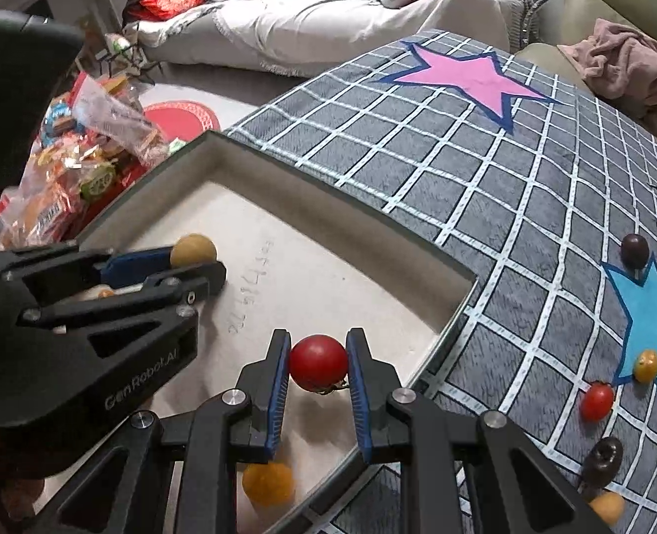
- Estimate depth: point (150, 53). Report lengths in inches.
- 66.1 in
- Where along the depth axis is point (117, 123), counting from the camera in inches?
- 17.3 in
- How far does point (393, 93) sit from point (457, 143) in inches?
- 3.7 in
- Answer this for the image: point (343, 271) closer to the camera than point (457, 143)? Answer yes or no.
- Yes
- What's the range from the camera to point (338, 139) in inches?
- 9.2 in
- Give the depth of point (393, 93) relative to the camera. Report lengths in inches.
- 10.5 in
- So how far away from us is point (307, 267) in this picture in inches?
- 6.7 in
